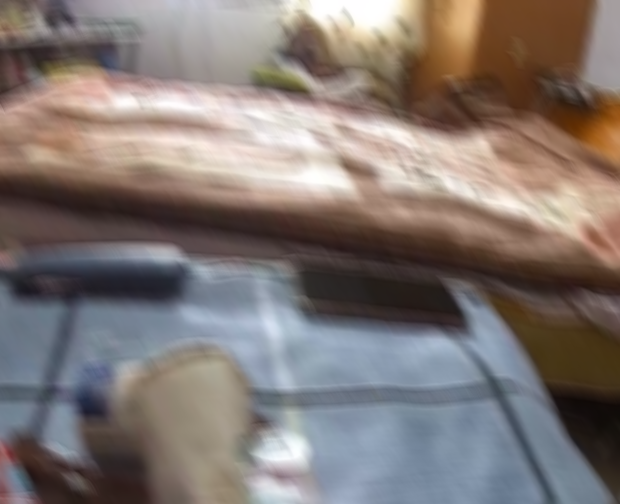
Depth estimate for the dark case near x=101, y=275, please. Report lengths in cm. 40.8
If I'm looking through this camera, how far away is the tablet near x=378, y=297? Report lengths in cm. 47.6
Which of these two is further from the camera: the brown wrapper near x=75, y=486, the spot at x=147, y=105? spot at x=147, y=105
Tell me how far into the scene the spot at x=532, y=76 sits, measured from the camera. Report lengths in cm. 216.5
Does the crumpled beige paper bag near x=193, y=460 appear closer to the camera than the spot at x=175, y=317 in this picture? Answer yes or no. Yes
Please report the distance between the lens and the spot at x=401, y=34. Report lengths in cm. 271.7
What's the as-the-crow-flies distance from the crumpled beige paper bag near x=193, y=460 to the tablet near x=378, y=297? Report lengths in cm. 29.1
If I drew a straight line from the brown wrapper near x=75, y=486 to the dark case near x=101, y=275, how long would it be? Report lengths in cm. 20.9
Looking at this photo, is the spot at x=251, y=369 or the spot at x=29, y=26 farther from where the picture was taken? spot at x=29, y=26
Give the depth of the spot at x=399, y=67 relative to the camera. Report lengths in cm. 278.4
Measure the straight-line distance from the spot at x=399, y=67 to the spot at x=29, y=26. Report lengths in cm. 185.7
